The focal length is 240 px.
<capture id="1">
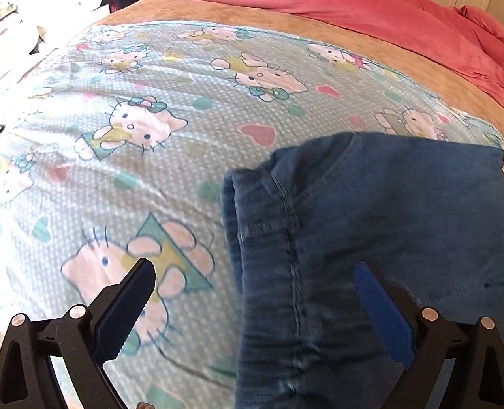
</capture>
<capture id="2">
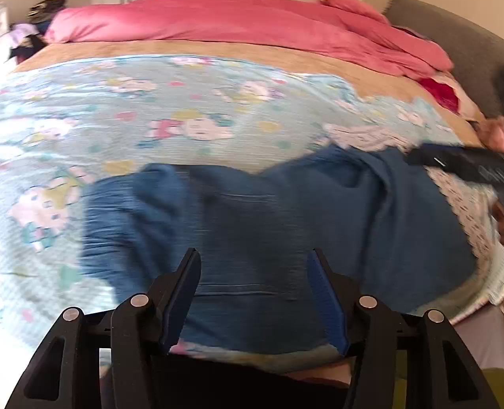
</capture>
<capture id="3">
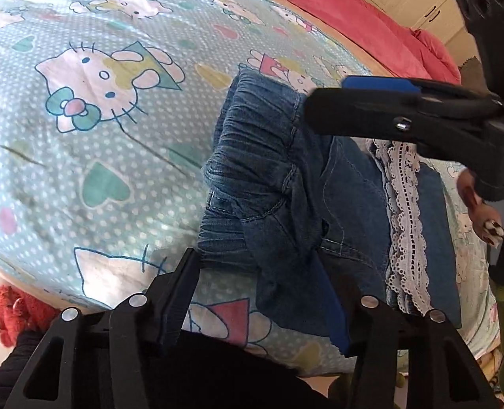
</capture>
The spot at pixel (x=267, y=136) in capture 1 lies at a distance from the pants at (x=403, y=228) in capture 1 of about 152 millimetres.
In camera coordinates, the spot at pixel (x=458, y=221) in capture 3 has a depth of 359 millimetres.
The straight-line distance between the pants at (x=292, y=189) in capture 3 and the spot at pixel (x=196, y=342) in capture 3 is 92 millimetres.
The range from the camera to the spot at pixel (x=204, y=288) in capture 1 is 155 millimetres.
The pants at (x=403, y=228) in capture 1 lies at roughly 168 millimetres from the camera.
